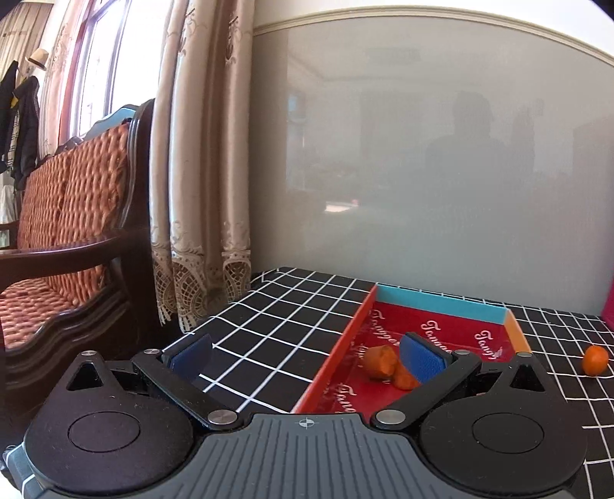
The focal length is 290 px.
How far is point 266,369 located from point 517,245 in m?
0.465

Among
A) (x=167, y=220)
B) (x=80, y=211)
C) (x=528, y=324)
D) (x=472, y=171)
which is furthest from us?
(x=80, y=211)

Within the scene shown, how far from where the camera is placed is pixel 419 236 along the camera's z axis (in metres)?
0.492

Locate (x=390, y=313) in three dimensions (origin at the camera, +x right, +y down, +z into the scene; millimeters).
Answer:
(99, 56, 326)

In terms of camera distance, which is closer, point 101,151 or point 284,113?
point 284,113

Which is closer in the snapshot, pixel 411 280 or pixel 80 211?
pixel 411 280

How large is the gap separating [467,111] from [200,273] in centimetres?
58.5

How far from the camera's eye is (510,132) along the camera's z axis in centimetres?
37.0

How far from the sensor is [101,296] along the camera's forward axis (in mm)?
541

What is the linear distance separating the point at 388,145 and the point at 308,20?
0.337 m

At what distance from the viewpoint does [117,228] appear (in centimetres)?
55.0

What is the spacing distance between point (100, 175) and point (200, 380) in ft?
2.165

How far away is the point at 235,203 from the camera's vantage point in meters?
0.537

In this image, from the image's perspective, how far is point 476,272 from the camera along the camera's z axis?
461 millimetres

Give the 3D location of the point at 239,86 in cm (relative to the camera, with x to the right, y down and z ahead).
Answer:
(-13.1, -34.6, 46.5)

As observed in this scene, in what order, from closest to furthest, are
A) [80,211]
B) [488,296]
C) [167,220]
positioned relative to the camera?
[488,296], [167,220], [80,211]

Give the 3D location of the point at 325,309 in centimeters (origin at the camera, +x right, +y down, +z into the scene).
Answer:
(2.6, 6.0, 39.5)

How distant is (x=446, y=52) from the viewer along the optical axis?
0.371m

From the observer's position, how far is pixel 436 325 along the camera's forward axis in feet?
1.004

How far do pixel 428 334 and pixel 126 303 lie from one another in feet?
2.059

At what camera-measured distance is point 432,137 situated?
1.430ft

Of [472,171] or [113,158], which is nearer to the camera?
[472,171]

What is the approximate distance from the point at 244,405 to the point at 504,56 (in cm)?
65.8
